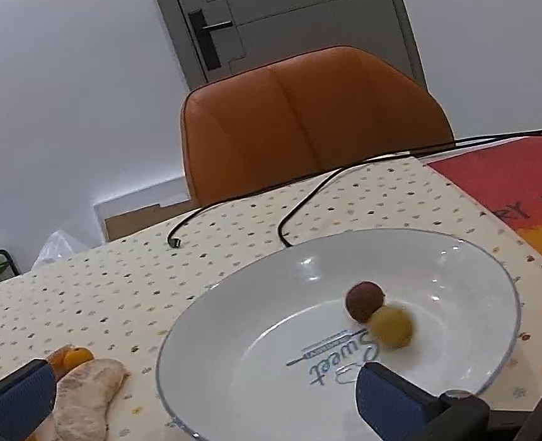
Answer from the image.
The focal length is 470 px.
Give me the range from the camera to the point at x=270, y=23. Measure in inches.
64.3
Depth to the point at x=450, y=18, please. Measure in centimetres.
133.1
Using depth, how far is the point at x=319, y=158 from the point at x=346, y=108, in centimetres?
10.1
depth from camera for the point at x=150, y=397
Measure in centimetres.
28.3
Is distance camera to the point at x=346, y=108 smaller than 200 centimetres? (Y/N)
Y.
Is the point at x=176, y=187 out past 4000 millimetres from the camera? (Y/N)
N.
